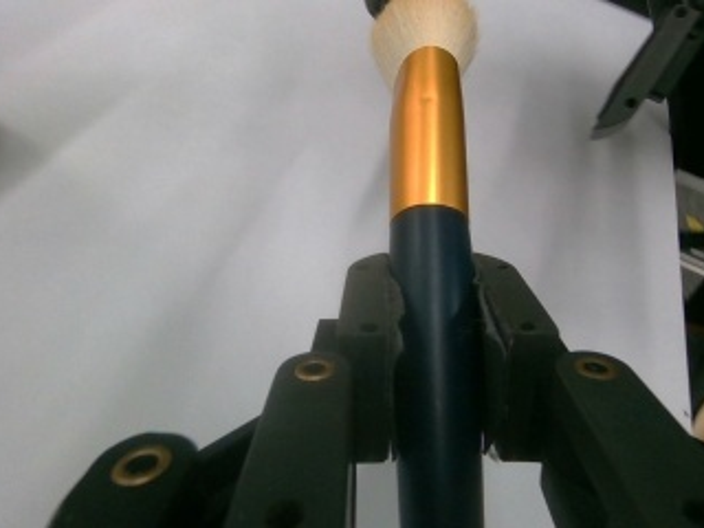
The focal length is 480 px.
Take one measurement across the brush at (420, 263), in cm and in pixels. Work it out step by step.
True span ≈ 1.5 cm
Edge pixels: (391, 264), (472, 263)
Apparent span = √((472 - 391)² + (264 - 263)²) = 81 px
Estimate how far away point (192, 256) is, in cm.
18.4
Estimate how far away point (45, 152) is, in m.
0.195
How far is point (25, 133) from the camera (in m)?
0.199
